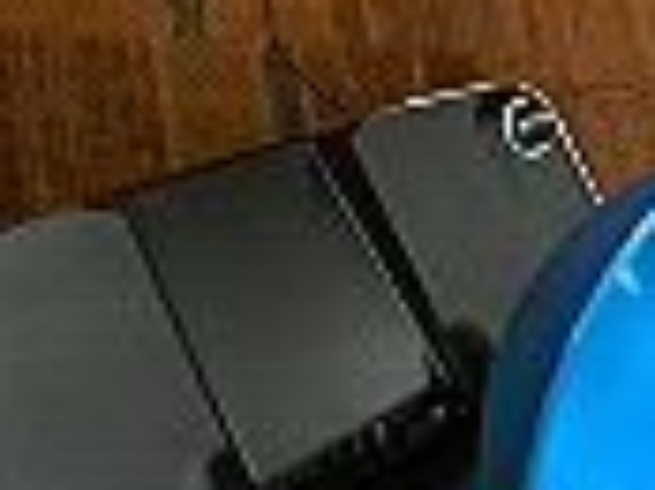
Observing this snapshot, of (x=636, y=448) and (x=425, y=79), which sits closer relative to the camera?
(x=636, y=448)

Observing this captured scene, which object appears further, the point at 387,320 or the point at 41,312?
the point at 387,320

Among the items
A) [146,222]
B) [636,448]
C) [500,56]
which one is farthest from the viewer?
[500,56]

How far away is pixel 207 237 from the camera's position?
0.532m

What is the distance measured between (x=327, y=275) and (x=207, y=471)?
0.178 m

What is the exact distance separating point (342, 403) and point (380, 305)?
8.7 centimetres

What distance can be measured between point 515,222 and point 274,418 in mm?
271

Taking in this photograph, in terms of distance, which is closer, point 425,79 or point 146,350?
point 146,350

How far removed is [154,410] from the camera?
1.464 feet

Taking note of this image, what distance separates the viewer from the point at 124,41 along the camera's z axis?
0.775 metres

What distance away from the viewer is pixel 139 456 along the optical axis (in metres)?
0.437

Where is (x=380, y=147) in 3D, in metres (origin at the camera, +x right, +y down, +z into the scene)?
(0.045, -0.082, 0.567)

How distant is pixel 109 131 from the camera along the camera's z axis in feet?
2.463

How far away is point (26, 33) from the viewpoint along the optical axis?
2.406 feet

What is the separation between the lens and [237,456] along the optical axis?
0.449 metres

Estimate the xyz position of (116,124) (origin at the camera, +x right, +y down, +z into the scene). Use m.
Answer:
(-0.225, -0.130, 0.755)

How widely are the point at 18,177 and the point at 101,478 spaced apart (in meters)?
0.385

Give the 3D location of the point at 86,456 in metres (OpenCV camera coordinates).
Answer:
(-0.145, 0.128, 0.430)

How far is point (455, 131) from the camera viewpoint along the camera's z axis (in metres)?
0.600

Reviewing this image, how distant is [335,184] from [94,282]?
214 mm

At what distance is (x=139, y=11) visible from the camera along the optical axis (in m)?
0.790

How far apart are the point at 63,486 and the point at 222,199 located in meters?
0.231

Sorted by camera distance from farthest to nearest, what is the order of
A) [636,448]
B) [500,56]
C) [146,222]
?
[500,56]
[146,222]
[636,448]
